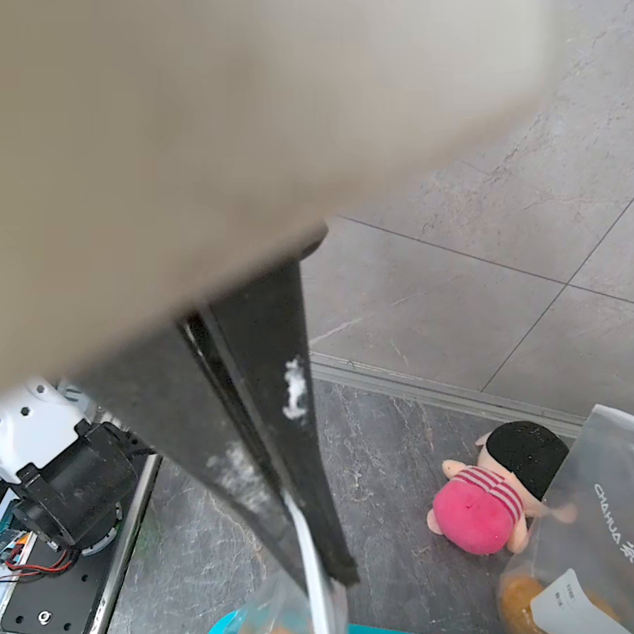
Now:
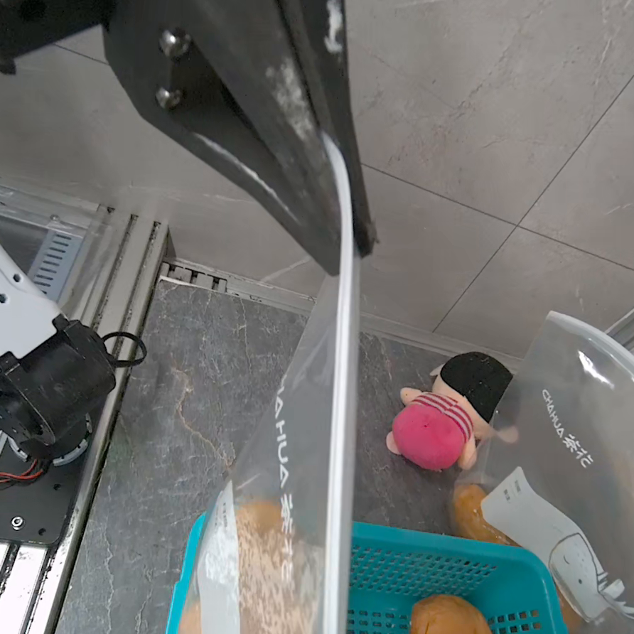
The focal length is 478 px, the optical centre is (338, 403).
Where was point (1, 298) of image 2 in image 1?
[24, 411]
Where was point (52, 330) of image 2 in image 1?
[73, 437]
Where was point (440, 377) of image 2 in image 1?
[486, 449]
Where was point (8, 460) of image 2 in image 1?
[41, 551]
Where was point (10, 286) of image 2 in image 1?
[33, 398]
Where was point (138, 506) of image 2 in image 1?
[165, 597]
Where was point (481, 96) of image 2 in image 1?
[517, 160]
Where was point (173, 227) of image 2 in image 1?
hidden
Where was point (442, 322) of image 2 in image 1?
[490, 382]
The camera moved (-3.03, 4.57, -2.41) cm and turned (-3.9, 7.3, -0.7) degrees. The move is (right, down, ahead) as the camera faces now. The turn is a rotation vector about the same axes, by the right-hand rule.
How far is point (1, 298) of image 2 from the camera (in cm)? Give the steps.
Match in image 1: (24, 411)
Lens distortion: small, but non-square pixels can throw off triangulation
Estimated depth ≈ 33.9 cm
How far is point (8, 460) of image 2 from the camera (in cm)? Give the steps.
Match in image 1: (41, 551)
Lens distortion: small, but non-square pixels can throw off triangulation
Estimated depth ≈ 43.6 cm
